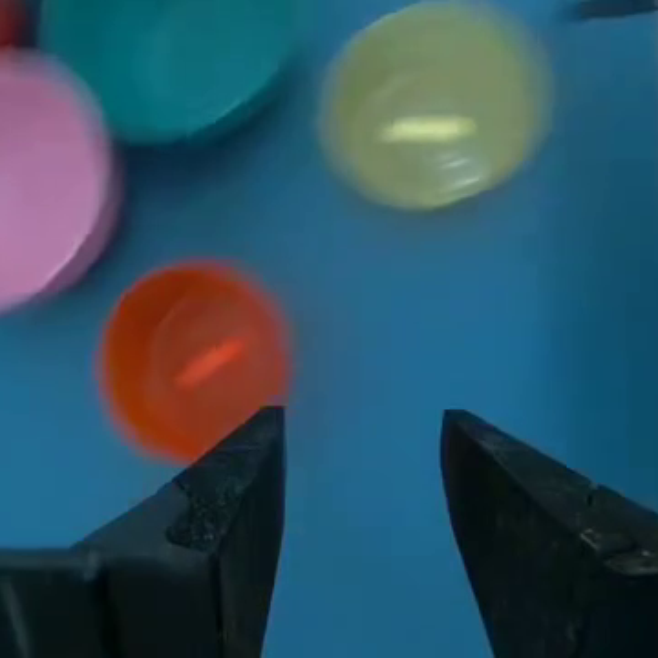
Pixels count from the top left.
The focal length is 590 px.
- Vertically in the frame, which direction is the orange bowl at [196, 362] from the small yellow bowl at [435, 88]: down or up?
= down
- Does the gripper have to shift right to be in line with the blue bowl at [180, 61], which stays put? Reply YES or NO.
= NO.
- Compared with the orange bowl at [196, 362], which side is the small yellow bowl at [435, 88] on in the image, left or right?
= right
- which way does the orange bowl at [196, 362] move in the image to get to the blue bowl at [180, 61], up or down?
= up
